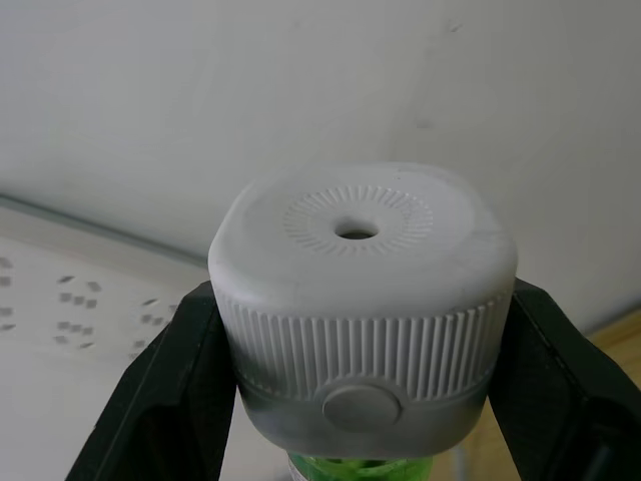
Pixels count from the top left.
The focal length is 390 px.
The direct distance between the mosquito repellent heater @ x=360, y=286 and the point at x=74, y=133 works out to 0.179 m.
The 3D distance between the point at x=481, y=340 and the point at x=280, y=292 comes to 0.034 m.
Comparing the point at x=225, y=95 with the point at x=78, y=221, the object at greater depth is the point at x=78, y=221.
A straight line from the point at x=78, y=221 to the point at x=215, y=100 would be 0.100 m long.
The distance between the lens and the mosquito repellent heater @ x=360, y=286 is 0.061 m.
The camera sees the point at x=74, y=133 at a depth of 0.180 m.
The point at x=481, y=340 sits 0.065 m from the camera.
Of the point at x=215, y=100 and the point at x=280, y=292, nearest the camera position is the point at x=280, y=292.
